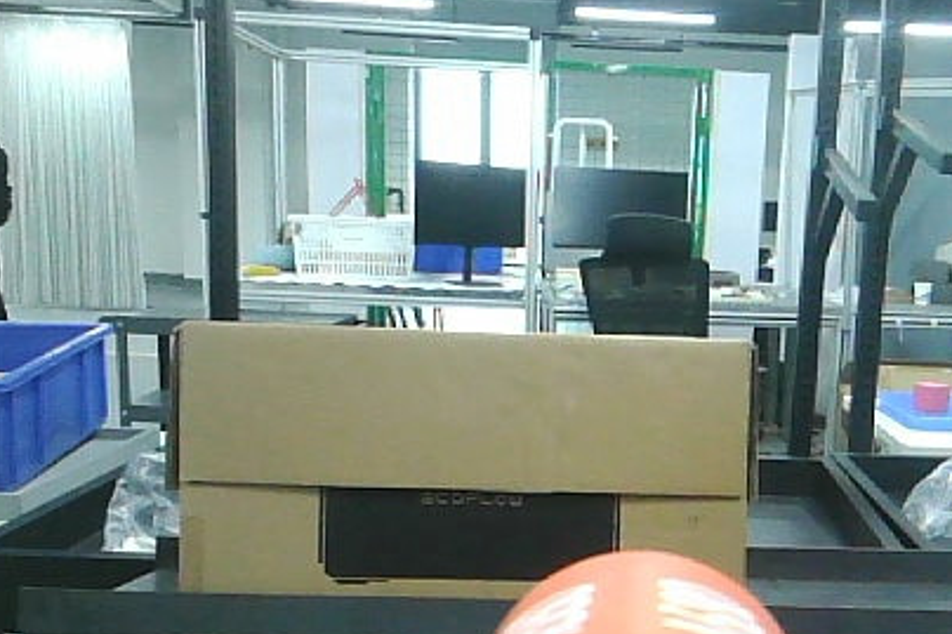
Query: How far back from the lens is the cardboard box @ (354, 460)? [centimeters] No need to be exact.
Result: Looks like 92 cm.
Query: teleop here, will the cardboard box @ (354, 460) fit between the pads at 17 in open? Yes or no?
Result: yes
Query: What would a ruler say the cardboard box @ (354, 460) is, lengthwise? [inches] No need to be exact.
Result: It measures roughly 18 in.
